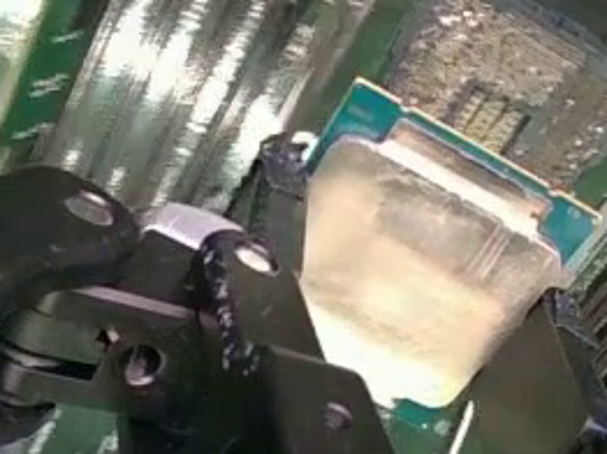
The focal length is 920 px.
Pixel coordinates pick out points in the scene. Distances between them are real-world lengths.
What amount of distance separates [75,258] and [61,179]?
15mm

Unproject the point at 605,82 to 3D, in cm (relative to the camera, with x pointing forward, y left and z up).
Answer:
(18.5, -6.1, 2.9)

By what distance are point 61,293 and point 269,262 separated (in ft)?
0.089

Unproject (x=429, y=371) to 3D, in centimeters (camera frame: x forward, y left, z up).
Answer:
(15.5, -2.2, -2.5)

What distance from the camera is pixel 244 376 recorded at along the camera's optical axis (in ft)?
0.298

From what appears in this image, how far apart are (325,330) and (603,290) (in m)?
0.088

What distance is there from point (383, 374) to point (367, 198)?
1.34 inches

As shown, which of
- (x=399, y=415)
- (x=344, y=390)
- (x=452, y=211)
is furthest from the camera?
(x=399, y=415)

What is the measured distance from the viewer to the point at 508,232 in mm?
141

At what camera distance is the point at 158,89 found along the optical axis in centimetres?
19.2

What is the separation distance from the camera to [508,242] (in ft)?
0.465

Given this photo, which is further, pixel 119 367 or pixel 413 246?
pixel 413 246

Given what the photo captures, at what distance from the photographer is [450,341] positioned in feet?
0.498

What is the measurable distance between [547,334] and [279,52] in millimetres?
81

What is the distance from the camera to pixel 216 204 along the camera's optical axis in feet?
0.672

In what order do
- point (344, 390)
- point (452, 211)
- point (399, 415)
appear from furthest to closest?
point (399, 415) → point (452, 211) → point (344, 390)

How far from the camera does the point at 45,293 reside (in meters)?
0.096

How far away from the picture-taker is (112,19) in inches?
7.29

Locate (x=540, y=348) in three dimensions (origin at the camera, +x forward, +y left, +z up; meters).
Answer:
(0.141, -0.037, -0.019)

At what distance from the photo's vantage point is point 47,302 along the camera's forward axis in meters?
0.098

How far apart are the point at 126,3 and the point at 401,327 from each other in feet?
0.277

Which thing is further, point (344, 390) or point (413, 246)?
point (413, 246)
